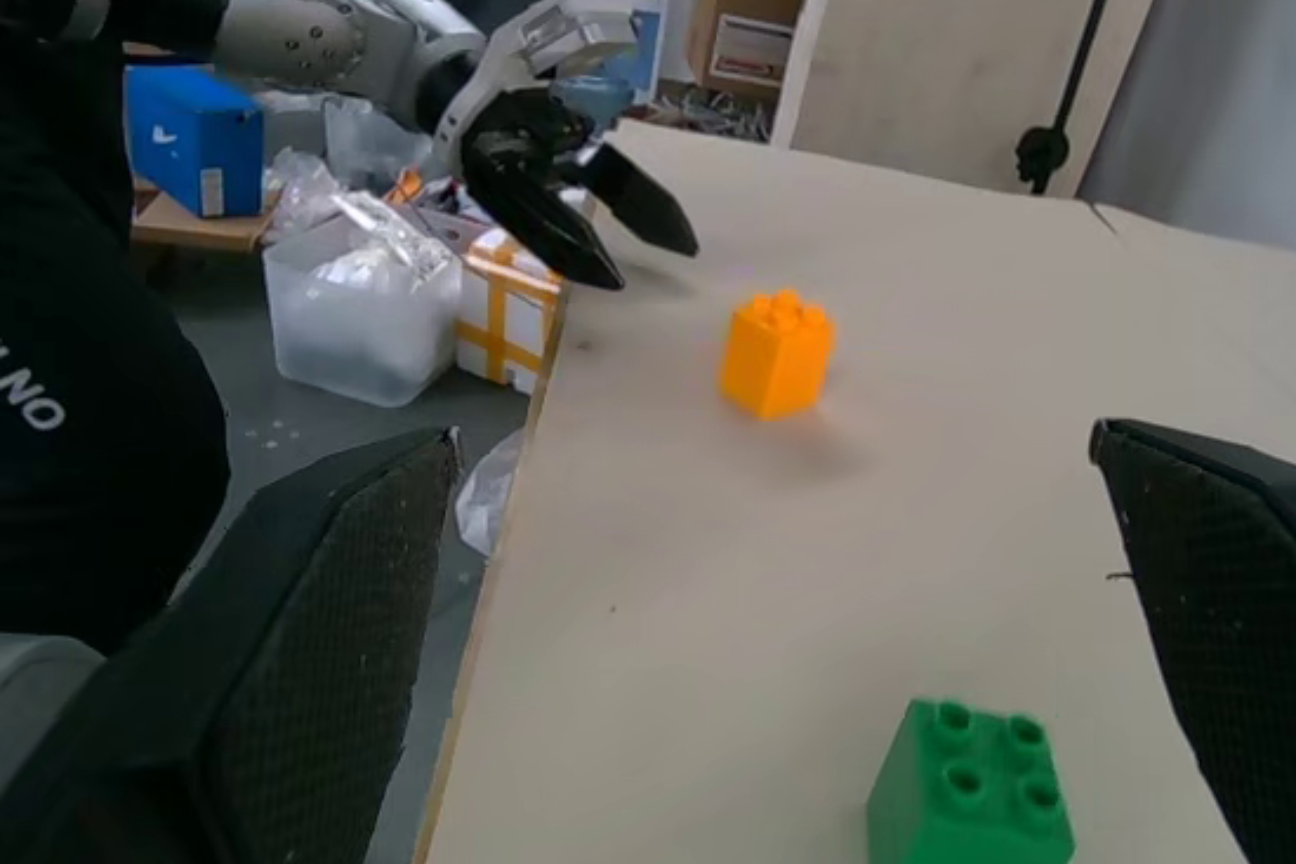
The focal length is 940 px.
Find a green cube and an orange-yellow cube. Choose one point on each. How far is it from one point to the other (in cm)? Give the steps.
Green cube: at (967, 815), depth: about 18.5 cm
Orange-yellow cube: at (776, 351), depth: about 35.7 cm
Offset in the image plane: about 10.1 cm
Depth offset = 35.7 - 18.5 = 17.2 cm
Total distance = sqrt(offset in the image plane^2 + depth offset^2) = sqrt(10.1^2 + 17.2^2) = 19.9 cm
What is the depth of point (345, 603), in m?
0.072
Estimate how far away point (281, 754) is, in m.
0.061
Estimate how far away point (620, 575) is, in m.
0.277
